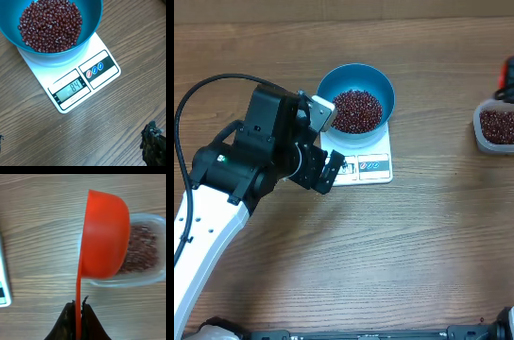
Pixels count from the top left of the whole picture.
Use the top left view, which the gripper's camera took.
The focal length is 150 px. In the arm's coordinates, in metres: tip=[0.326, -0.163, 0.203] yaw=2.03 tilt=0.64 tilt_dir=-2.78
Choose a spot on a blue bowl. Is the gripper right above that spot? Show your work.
Blue bowl: at (3, 21)
Going straight down, the gripper lands at: (64, 119)
Error right in the image ≈ -0.100 m
Error up in the image ≈ 0.154 m
Image right, in the arm's axes = (cos(yaw), sin(yaw)) = (cos(2.03), sin(2.03)) = (-0.443, 0.896)
Image up, in the arm's axes = (-sin(yaw), cos(yaw)) = (-0.896, -0.443)
Move = error right × image right + error up × image up = -0.100 × (-0.443, 0.896) + 0.154 × (-0.896, -0.443) = (-0.094, -0.158) m
Goal = tip + move = (0.326, -0.163) + (-0.094, -0.158) = (0.232, -0.321) m
Distance to move = √((-0.094)² + (-0.158)²) = 0.184 m
Lined up (within 0.02 m)? 0.184 ≥ 0.02, so no
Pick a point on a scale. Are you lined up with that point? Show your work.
Scale: at (107, 50)
Going straight down, the gripper lands at: (64, 119)
Error right in the image ≈ 0.084 m
Error up in the image ≈ 0.139 m
Image right, in the arm's axes = (cos(yaw), sin(yaw)) = (cos(2.03), sin(2.03)) = (-0.443, 0.896)
Image up, in the arm's axes = (-sin(yaw), cos(yaw)) = (-0.896, -0.443)
Move = error right × image right + error up × image up = 0.084 × (-0.443, 0.896) + 0.139 × (-0.896, -0.443) = (-0.162, 0.014) m
Goal = tip + move = (0.326, -0.163) + (-0.162, 0.014) = (0.164, -0.149) m
Distance to move = √((-0.162)² + 0.014²) = 0.163 m
Lined up (within 0.02 m)? 0.163 ≥ 0.02, so no
